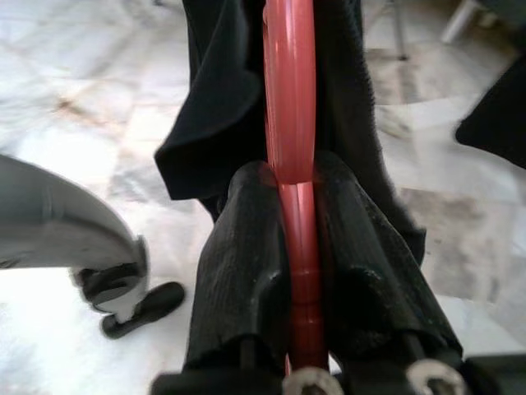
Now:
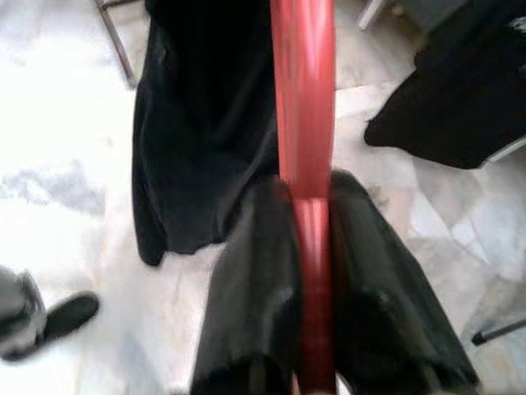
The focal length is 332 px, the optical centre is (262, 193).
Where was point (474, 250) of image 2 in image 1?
out of view
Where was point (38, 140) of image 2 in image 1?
[142, 147]
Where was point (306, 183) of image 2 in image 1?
moved
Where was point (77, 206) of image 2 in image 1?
[170, 204]
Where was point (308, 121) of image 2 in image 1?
moved
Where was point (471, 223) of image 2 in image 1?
out of view
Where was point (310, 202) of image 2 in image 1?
moved
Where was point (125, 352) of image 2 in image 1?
hidden
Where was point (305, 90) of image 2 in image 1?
moved
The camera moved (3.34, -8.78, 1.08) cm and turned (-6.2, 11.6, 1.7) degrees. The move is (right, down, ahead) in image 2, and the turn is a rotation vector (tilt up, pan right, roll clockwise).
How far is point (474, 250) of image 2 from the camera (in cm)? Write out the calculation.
In image 1: out of view, so can't triangulate
Depth ≈ 95.9 cm
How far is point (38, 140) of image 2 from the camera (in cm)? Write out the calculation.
In image 1: (142, 147)
Lens distortion: small
Corrected for the turn = (142, 147) rotated by (6.2, -11.6, -1.7) degrees = (53, 108)
Disparity in y = 108 - 140 = -32 px
Pixels from centre = 108 - 193 = -85 px
Depth = (focal length × move down - pixels from centre × move ahead) / disparity = (332 × (-8.78) - (-85) × 1.08) / (-32) = (-2914.96 - (-91.8)) / (-32) = -2823.16 / (-32) = 88.2 cm
